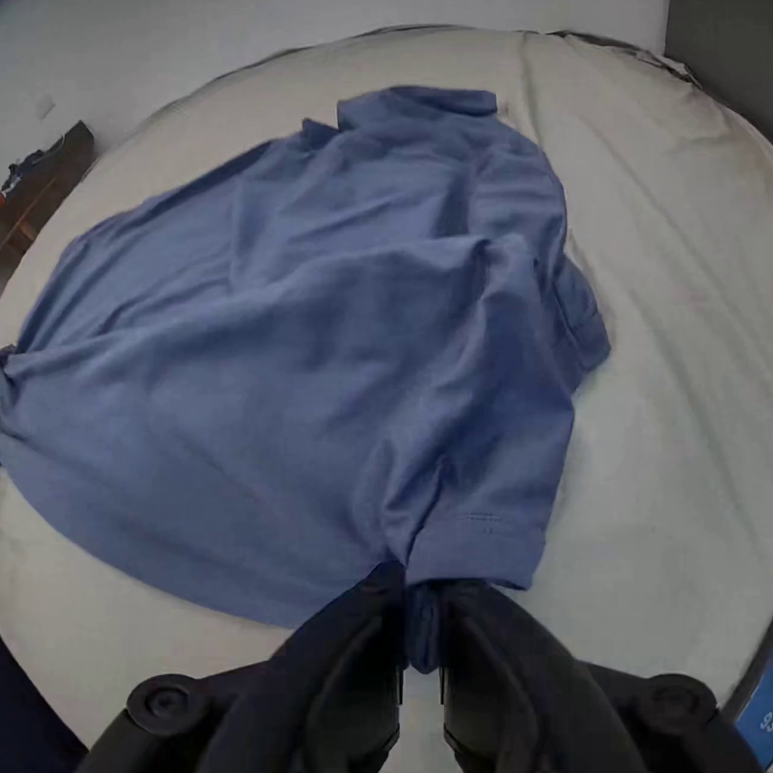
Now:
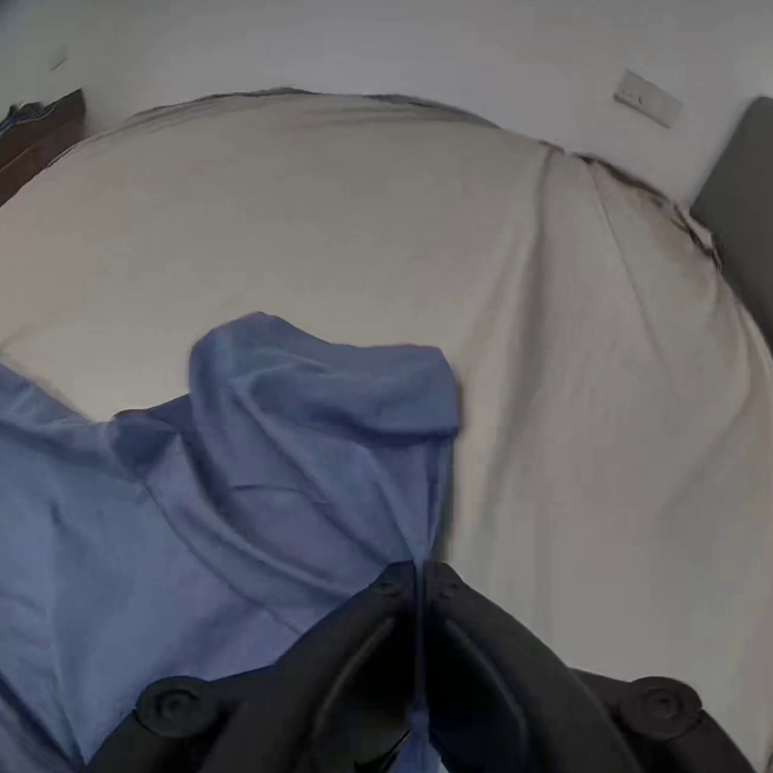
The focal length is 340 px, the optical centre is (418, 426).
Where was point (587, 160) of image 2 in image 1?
[561, 35]
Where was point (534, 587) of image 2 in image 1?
[587, 149]
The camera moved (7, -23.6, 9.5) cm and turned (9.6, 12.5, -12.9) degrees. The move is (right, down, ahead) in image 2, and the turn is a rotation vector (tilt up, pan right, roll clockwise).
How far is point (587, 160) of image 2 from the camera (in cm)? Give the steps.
Same point in image 1: (561, 35)
Lens distortion: too large to triangulate
Estimated depth ≈ 66.2 cm
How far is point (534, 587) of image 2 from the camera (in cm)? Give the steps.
Same point in image 1: (587, 149)
Lens distortion: too large to triangulate
Estimated depth ≈ 15.5 cm
